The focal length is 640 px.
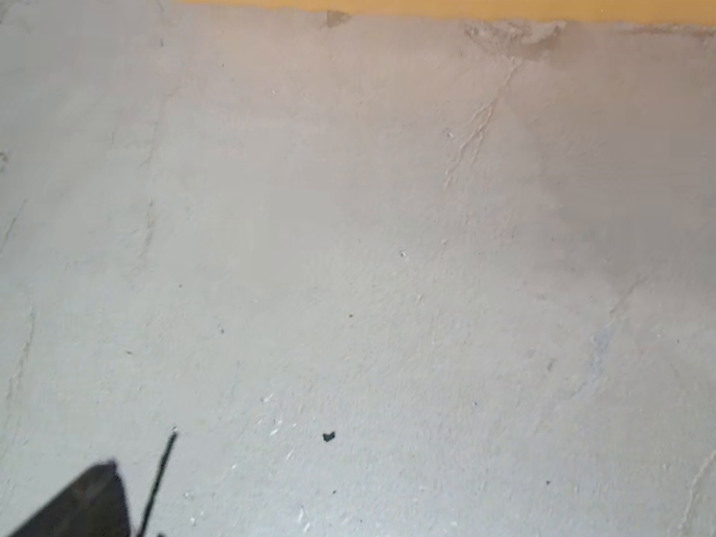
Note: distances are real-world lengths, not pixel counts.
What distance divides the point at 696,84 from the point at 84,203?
30.9cm

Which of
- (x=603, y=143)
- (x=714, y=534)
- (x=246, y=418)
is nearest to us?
(x=714, y=534)

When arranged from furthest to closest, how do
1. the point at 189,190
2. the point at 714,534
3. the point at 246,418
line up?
the point at 189,190
the point at 246,418
the point at 714,534

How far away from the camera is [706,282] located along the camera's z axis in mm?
239

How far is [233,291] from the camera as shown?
1.054 feet

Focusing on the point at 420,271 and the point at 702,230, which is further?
the point at 420,271

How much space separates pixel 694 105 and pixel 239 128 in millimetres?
216

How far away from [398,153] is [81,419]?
193 mm

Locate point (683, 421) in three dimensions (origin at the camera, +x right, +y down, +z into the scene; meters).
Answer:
(0.122, 0.052, 0.239)

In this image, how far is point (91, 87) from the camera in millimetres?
373

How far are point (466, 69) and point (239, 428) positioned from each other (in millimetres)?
181

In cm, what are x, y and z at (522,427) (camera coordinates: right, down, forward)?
(6.6, 5.7, 26.2)

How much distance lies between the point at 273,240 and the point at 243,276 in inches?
0.83

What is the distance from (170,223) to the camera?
0.340m

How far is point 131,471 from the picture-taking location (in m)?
0.331

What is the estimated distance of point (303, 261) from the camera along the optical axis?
0.308m

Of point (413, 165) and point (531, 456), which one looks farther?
point (413, 165)

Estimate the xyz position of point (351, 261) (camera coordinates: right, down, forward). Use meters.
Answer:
(-0.002, -0.005, 0.299)

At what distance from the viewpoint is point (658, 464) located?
0.792 ft

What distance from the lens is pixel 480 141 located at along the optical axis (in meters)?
0.280

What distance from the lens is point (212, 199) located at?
0.332m

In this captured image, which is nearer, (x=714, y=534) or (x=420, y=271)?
(x=714, y=534)

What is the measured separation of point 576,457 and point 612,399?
0.025 m
